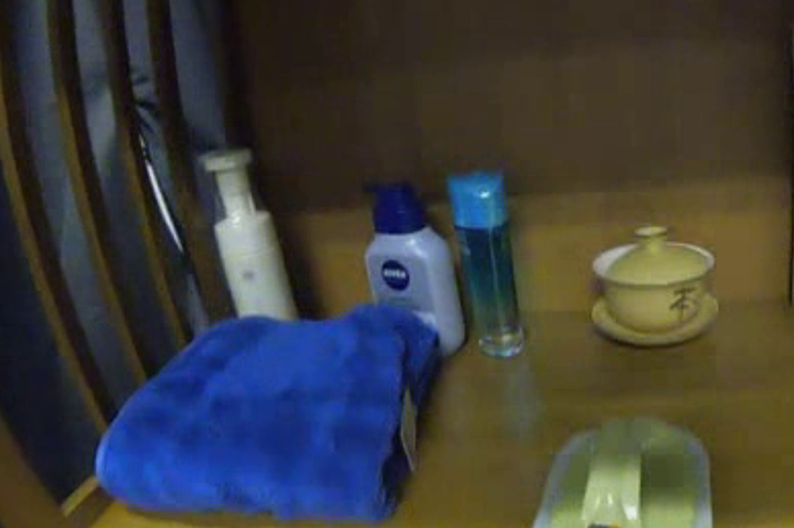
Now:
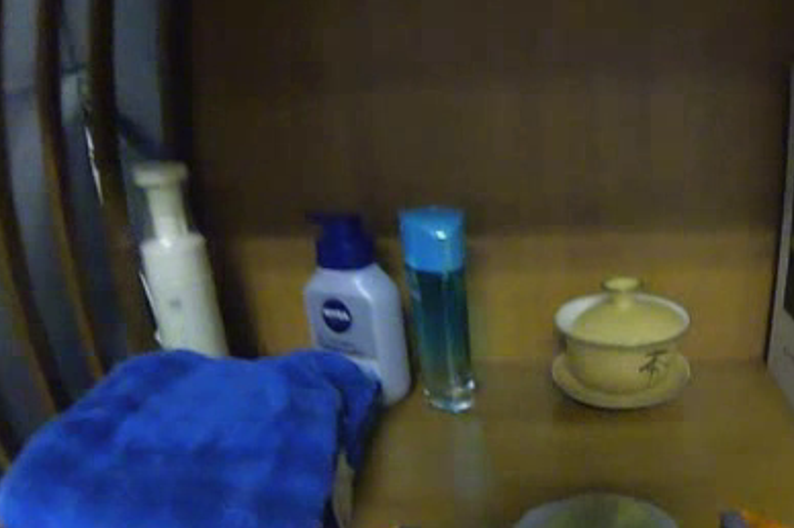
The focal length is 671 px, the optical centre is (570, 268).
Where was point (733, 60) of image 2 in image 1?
[738, 24]
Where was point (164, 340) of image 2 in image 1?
[240, 308]
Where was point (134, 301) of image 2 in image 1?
[210, 275]
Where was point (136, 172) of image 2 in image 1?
[204, 159]
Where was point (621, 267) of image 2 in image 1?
[650, 216]
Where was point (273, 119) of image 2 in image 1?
[323, 104]
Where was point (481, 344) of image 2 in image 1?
[527, 294]
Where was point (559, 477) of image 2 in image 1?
[600, 408]
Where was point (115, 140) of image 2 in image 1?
[182, 131]
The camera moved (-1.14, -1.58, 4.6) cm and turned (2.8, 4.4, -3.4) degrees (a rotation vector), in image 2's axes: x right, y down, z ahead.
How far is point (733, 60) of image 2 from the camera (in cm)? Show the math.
In image 1: (738, 24)
Lens distortion: too large to triangulate
Depth ≈ 43.1 cm
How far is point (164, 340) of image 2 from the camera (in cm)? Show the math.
In image 1: (240, 308)
Lens distortion: too large to triangulate
Depth ≈ 38.5 cm
